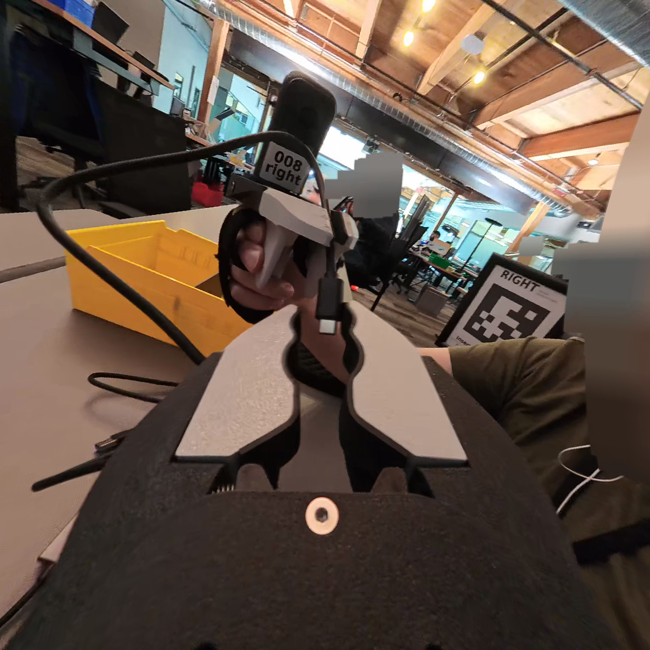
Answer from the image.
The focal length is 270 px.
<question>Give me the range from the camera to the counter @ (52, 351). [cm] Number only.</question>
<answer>29.7</answer>
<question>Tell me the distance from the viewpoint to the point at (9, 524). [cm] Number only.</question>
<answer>17.9</answer>
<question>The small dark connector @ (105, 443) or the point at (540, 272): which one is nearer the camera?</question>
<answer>small dark connector @ (105, 443)</answer>
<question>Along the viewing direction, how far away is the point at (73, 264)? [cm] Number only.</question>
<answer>33.0</answer>
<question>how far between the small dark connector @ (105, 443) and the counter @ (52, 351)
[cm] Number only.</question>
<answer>14.1</answer>
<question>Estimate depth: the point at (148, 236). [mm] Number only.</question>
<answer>471</answer>
